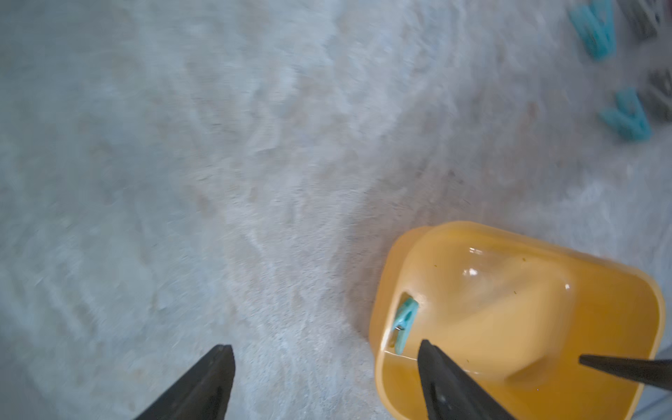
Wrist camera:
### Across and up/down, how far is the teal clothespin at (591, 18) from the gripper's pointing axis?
right 10.3 inches / up 5.8 inches

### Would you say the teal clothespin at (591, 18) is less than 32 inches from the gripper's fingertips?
yes

